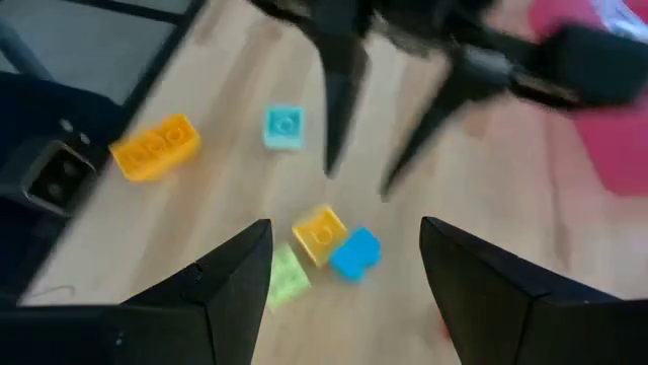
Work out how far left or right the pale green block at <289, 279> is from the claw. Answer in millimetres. left 33 millimetres
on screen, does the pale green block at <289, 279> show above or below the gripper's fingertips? below
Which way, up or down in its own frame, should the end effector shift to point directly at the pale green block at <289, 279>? down
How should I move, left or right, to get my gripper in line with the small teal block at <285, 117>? left
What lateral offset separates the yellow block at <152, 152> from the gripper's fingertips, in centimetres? left 14.6 centimetres
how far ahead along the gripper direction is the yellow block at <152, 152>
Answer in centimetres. about 15.8 centimetres
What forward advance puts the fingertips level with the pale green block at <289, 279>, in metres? about 0.091 metres
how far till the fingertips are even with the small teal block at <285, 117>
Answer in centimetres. about 18.6 centimetres
